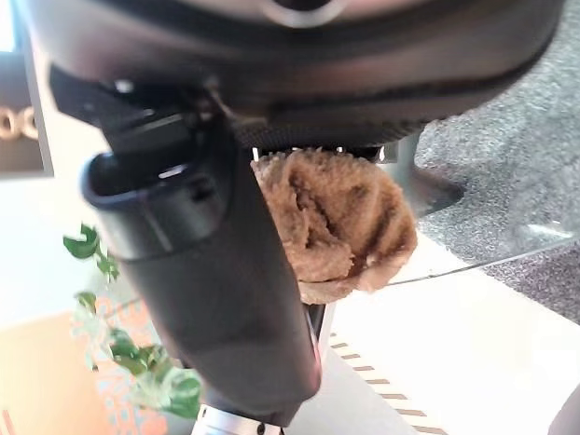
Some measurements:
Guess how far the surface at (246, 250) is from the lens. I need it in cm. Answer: 6.6 centimeters
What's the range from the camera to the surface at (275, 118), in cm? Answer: 6.1 centimeters
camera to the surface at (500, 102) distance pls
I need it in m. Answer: 0.494 meters
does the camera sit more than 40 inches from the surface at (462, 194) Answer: no
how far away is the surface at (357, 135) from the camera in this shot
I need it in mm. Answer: 73 millimeters
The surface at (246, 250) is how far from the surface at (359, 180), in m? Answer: 0.059 meters
